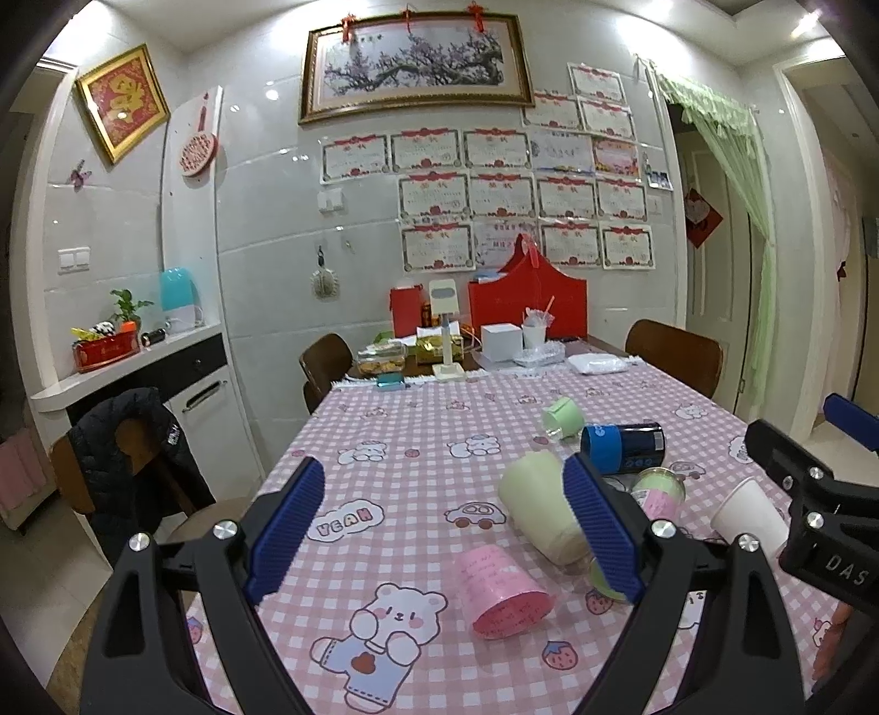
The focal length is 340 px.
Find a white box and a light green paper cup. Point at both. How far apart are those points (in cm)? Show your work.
White box: at (501, 339), depth ≈ 91.8 cm
Light green paper cup: at (563, 418), depth ≈ 48.3 cm
Difference across the image ≈ 15.6 cm
Depth difference = 91.8 − 48.3 = 43.5 cm
Distance = √(difference across the image² + depth difference²) = √(15.6² + 43.5²) = 46.2 cm
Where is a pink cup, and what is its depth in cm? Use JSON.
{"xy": [501, 601], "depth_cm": 19.2}
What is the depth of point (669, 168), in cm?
112.3
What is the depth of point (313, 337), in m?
1.320
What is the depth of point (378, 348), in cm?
93.4
